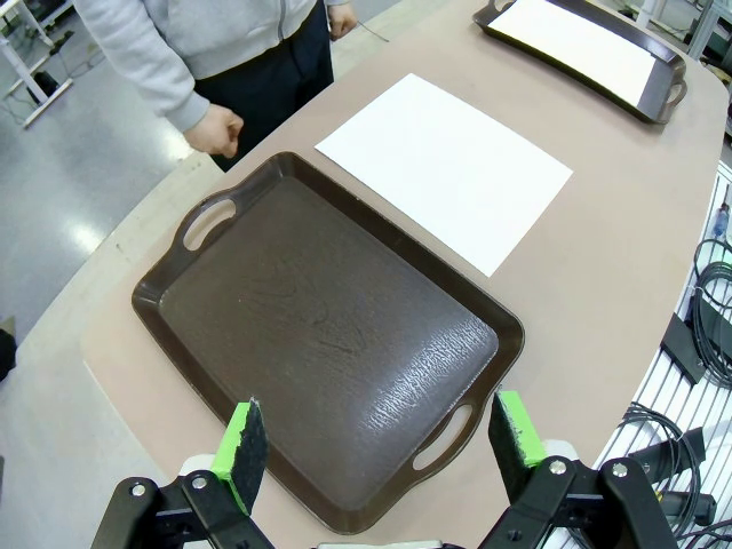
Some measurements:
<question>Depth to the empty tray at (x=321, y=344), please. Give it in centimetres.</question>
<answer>Approx. 45.1 cm</answer>
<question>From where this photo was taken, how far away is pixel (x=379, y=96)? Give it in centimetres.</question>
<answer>Approx. 59.1 cm</answer>
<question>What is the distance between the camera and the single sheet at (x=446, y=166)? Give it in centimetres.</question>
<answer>Approx. 53.2 cm</answer>
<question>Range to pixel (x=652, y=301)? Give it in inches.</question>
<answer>Approx. 17.3 in</answer>
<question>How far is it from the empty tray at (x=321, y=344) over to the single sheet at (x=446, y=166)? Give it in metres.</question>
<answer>Approx. 0.285 m</answer>
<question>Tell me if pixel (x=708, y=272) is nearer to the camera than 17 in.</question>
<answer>Nope</answer>
